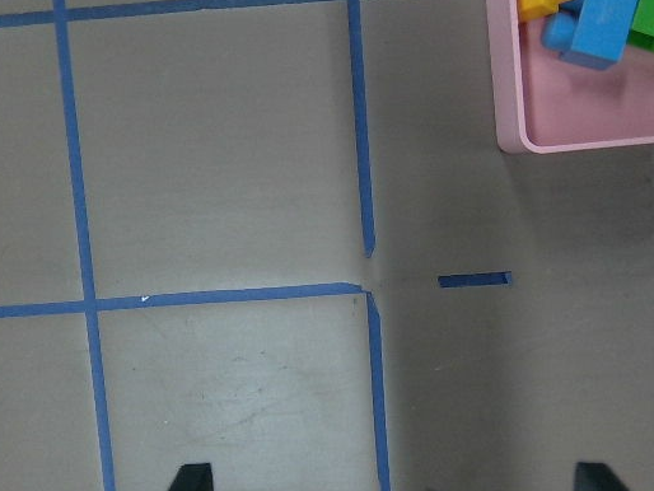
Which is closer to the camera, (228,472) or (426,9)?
(426,9)

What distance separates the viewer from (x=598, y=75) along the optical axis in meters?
0.471

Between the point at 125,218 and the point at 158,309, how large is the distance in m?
0.082

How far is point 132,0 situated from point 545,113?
1.143ft

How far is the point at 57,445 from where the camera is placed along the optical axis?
20.54 inches

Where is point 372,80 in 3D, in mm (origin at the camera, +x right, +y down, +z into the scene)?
(37, -135, 485)

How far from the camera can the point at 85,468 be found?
52.1 cm

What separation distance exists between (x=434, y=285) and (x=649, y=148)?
0.208 m

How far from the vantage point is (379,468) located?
50.4 centimetres

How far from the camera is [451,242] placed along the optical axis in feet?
1.604

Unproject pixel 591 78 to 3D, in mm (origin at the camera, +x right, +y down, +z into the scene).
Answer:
(213, -135, 471)

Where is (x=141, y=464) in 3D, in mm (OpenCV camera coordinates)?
(-162, 192, 518)

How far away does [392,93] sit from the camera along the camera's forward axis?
1.591ft

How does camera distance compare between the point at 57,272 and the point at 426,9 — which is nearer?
the point at 426,9

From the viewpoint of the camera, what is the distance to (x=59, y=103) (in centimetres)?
50.3

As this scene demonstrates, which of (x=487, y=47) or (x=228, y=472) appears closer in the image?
(x=487, y=47)

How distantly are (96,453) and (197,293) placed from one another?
0.556 ft

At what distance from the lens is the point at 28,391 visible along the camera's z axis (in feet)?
1.706

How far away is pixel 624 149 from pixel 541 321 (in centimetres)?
15.6

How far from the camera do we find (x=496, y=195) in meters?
0.484

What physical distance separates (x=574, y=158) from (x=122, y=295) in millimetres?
395
